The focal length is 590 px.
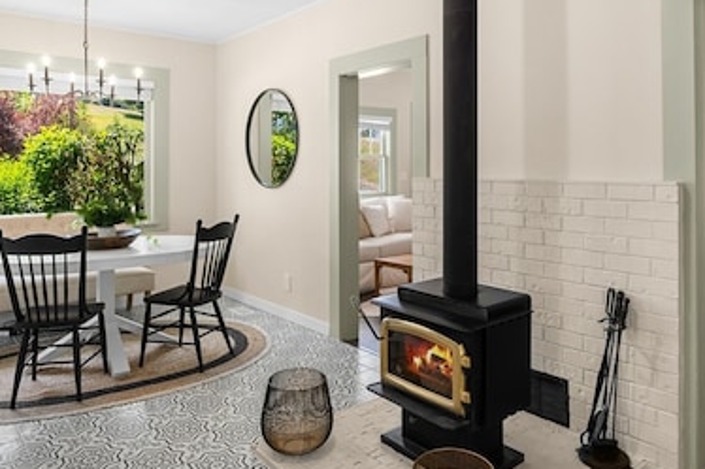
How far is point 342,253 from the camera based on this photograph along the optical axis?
13.6 ft

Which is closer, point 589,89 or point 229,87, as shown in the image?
point 589,89

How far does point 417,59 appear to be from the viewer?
11.1 feet

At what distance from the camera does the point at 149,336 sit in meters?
4.28

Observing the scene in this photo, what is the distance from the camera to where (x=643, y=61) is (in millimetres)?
2335

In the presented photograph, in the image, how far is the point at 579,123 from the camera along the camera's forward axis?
259 cm

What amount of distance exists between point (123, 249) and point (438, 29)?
7.61 ft

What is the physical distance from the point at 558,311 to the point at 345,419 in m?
1.14

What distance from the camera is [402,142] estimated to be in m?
7.41

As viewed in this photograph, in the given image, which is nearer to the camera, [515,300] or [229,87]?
[515,300]

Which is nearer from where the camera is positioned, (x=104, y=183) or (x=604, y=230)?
(x=604, y=230)

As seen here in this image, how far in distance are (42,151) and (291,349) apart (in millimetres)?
2128

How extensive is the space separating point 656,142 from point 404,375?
4.68 ft

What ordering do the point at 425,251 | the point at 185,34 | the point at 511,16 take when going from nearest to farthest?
the point at 511,16 → the point at 425,251 → the point at 185,34

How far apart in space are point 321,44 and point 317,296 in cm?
186

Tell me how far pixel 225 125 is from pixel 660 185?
13.3ft

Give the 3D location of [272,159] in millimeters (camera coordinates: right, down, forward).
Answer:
(-671, -649, 4945)

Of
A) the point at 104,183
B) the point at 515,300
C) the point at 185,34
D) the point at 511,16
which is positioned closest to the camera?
the point at 515,300

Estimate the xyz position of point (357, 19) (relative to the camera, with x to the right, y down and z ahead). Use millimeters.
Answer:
(33, -1446, 3807)

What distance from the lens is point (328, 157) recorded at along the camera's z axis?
417cm

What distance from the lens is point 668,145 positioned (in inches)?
90.1

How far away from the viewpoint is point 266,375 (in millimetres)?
3620

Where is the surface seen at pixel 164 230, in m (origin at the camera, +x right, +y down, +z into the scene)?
(-1.70, -0.05, 5.45)
